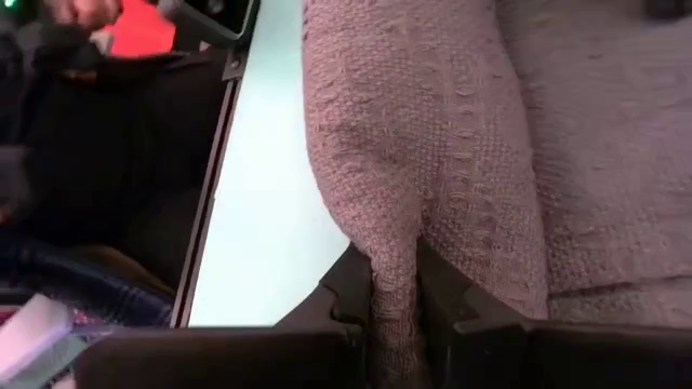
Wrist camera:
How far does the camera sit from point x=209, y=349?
about 1.4 inches
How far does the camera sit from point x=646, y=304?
about 4.4 inches
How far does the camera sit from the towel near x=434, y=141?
about 4.3 inches
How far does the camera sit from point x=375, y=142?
about 4.0 inches
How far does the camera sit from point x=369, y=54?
about 4.3 inches
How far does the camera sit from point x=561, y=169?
about 5.4 inches
